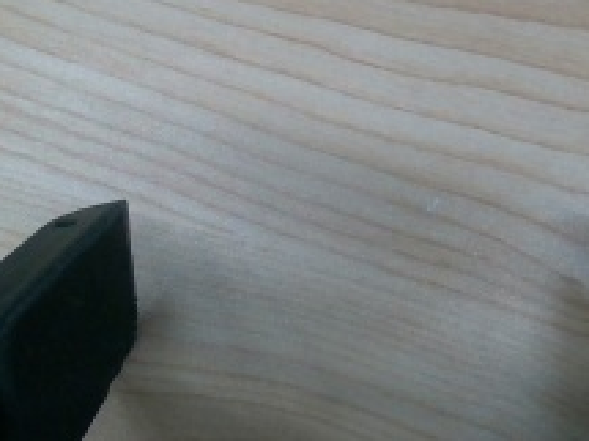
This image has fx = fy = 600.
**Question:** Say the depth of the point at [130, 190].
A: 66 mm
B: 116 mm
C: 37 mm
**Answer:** B

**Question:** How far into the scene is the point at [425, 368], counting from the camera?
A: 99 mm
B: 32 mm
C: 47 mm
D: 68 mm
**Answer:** A

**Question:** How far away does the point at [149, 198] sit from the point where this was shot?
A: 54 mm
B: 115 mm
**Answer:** B

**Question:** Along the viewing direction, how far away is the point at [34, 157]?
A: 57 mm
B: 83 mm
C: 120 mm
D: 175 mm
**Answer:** C

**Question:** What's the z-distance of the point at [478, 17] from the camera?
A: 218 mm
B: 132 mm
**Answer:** B

